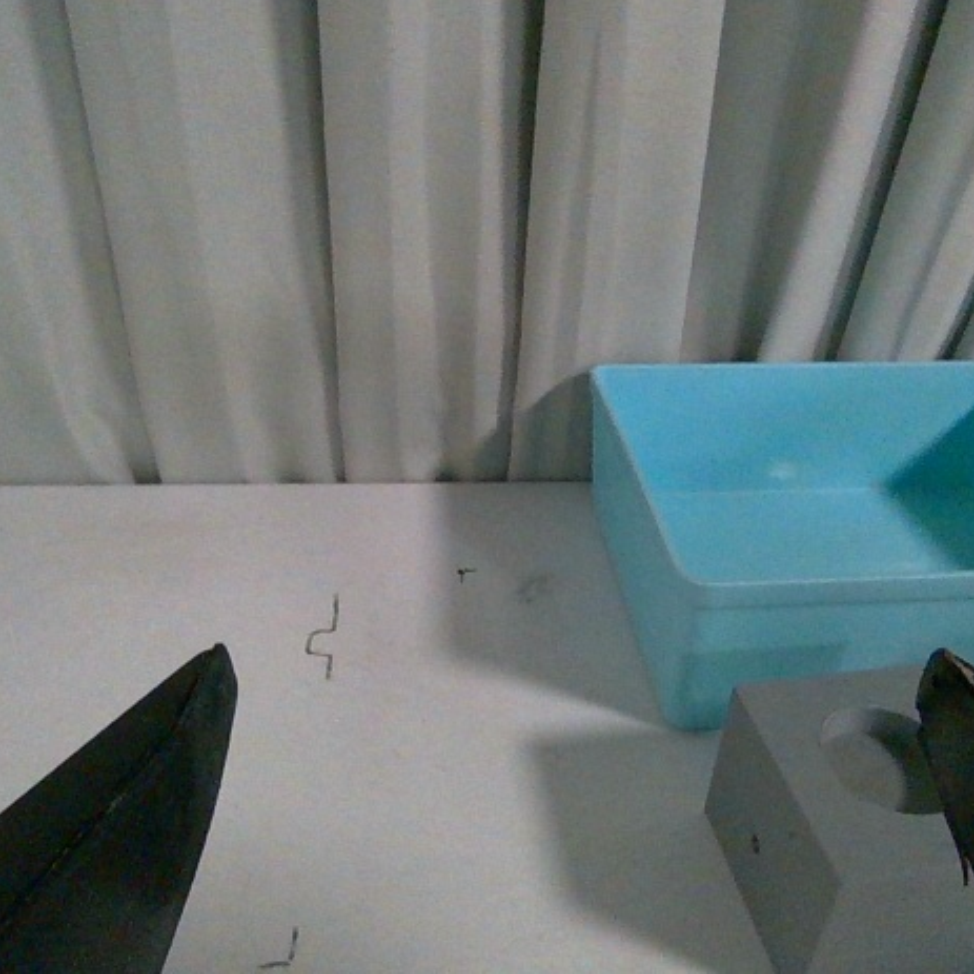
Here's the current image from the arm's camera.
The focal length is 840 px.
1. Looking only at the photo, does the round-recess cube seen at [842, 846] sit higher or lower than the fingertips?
lower
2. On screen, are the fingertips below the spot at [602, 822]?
no
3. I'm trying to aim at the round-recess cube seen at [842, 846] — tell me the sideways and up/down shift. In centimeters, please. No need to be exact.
right by 11 and down by 18
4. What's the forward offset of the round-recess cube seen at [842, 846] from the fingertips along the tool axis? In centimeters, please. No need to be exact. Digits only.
10
